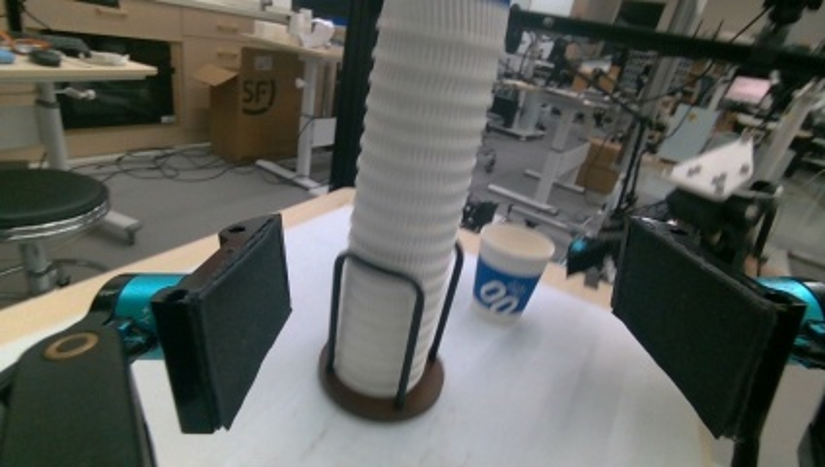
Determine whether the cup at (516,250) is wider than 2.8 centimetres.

Yep

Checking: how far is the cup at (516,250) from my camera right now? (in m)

Looks like 0.434 metres.

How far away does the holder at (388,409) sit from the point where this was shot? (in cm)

About 32.0 centimetres from the camera.

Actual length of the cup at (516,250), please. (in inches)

Around 4.0 inches long.

